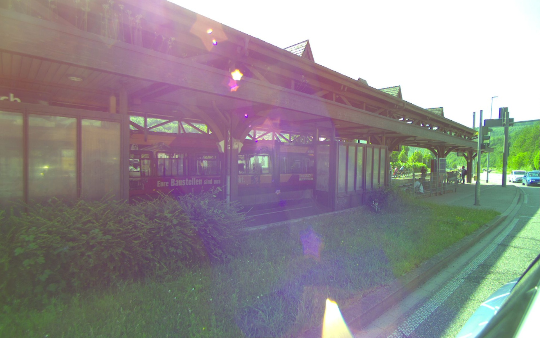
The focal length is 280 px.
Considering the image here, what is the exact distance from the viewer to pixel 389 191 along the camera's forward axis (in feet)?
29.5

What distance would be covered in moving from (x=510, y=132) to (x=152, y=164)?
27.6m

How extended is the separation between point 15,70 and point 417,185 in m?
15.3

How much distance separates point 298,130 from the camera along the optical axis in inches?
461

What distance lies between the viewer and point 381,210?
851 centimetres

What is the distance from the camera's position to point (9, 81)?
476 centimetres

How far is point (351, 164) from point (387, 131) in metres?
3.49

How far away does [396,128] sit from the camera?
10.6 metres

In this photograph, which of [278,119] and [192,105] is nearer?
[192,105]

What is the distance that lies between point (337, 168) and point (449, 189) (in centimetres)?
1149

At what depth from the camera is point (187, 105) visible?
6.79 m

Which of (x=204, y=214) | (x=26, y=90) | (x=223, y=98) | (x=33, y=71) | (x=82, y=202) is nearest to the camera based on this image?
(x=82, y=202)

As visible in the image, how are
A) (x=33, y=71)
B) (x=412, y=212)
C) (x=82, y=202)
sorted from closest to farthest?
(x=82, y=202), (x=33, y=71), (x=412, y=212)

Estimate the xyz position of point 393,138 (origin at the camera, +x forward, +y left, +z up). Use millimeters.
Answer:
(15240, -6943, 1428)

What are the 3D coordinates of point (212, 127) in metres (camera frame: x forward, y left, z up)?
(7.25, 1.41, 0.95)

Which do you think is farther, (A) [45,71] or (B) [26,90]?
(B) [26,90]

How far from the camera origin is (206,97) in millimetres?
5896

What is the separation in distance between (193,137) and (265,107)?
31.1ft

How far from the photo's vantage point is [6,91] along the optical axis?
4474mm

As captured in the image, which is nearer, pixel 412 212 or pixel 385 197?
pixel 412 212

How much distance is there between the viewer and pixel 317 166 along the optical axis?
939 cm

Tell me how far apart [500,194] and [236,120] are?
1580 cm

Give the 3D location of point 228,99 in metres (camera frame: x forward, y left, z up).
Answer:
(6.03, 0.82, 1.38)
